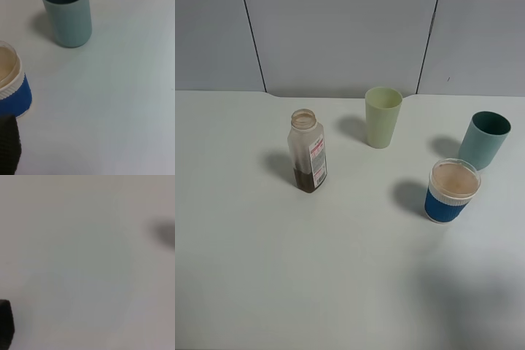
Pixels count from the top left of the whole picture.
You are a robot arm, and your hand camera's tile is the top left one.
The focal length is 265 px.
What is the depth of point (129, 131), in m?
0.358
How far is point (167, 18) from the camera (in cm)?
50.0
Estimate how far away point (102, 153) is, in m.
0.340
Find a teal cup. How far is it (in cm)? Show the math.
Pixel: (67, 10)
Edge pixels: (48, 17), (89, 4)
Size in the image = √((89 − 48)² + (17 − 4)²) = 43 px
True size ≈ 6.4 cm
Distance = focal length × true size ÷ size in the image = 265 × 6.4 ÷ 43 = 39.4 cm
